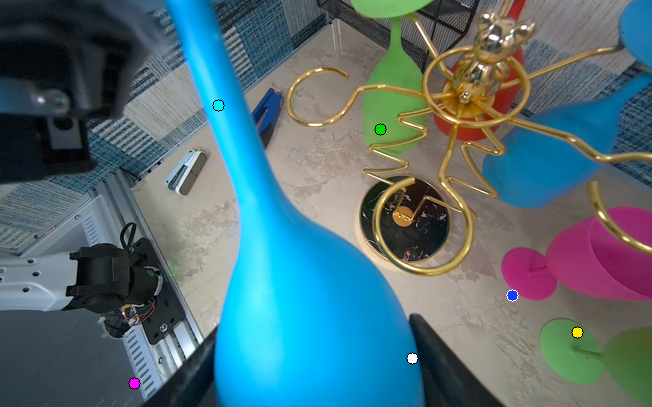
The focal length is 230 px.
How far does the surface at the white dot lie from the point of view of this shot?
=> about 6.7 cm
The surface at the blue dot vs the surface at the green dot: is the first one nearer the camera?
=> nope
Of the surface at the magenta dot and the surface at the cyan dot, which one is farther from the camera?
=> the surface at the magenta dot
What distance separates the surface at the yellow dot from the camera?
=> about 32.9 cm
